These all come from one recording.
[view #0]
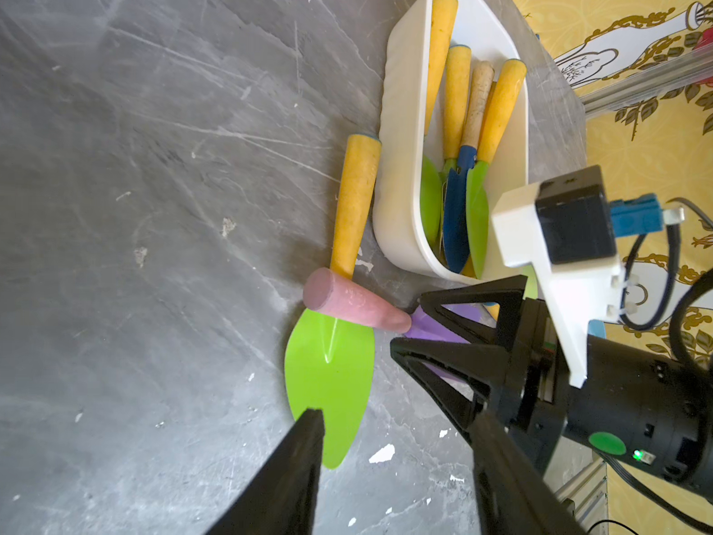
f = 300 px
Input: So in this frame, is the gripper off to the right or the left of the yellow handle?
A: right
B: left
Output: B
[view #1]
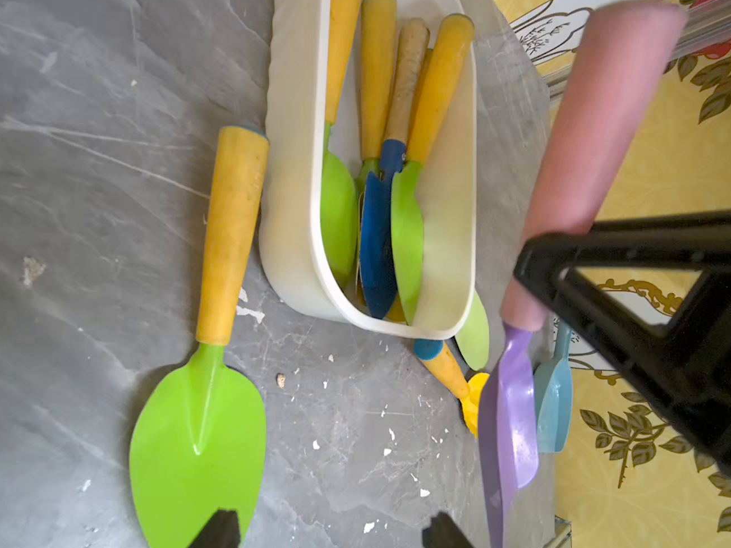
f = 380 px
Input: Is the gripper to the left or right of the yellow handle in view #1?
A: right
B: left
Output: A
